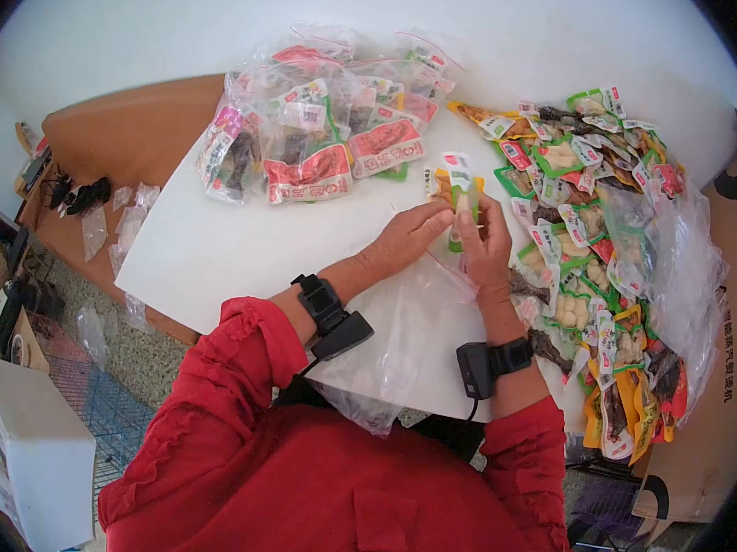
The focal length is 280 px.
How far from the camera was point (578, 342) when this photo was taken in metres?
0.35

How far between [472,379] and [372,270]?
0.17 metres

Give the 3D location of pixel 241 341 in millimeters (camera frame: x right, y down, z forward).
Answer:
(-130, 68, 263)

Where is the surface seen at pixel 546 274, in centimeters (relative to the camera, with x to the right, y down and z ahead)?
(26.3, -0.2, 36.0)

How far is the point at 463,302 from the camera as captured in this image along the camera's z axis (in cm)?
36.9

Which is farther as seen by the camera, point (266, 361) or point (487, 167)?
point (487, 167)

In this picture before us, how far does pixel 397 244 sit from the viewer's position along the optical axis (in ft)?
1.02

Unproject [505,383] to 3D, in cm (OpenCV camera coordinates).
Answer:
(17.0, 13.2, 30.2)

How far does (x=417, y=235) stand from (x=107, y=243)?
133.4 cm

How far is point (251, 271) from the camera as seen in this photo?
0.35 metres

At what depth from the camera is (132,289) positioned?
0.34 m

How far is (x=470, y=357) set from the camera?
0.31m

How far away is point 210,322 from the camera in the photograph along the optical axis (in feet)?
1.09

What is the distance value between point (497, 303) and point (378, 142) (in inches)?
11.83

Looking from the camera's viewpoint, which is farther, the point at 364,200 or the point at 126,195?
the point at 126,195

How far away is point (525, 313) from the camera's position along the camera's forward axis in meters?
0.35

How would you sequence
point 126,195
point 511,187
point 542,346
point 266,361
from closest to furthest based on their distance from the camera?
point 266,361
point 542,346
point 511,187
point 126,195

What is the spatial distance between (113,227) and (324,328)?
1.22 meters

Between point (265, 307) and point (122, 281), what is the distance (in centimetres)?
31.4

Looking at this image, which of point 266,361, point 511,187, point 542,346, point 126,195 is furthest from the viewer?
point 126,195

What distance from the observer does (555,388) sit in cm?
32.8

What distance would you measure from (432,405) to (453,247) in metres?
0.22
